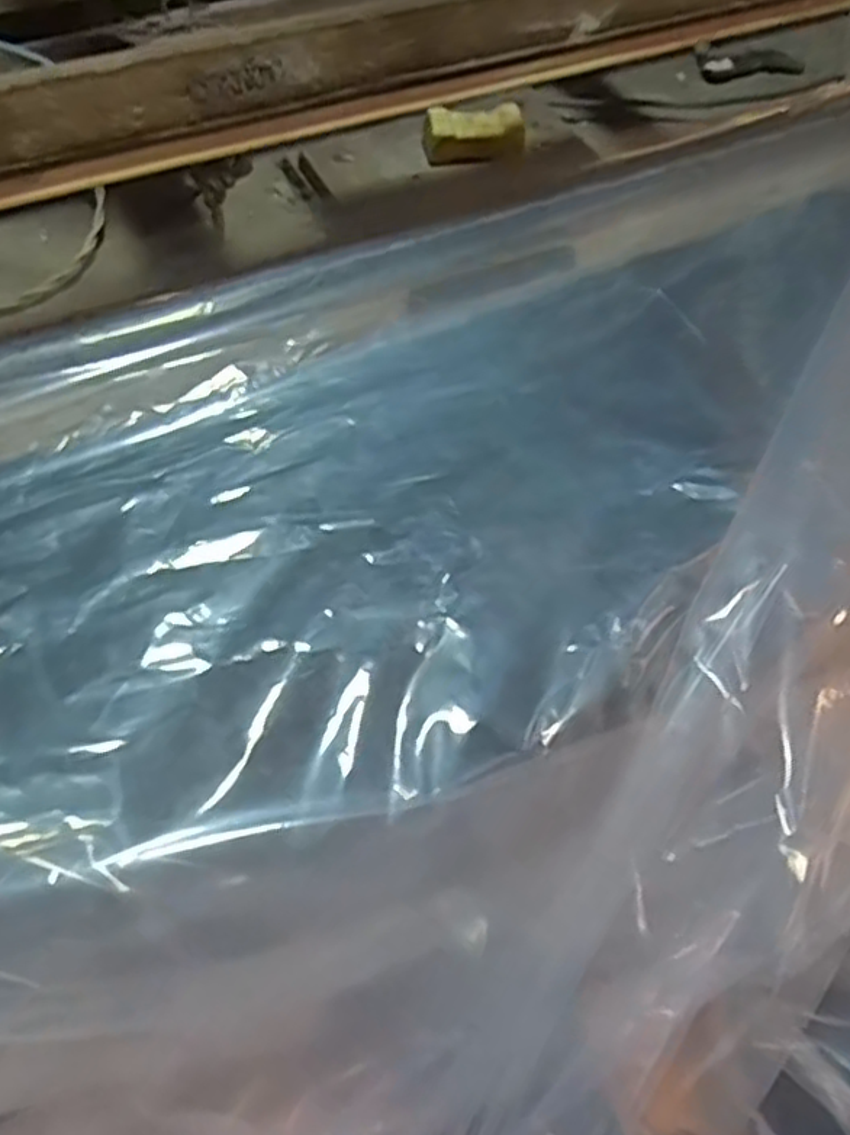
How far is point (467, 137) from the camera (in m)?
0.433
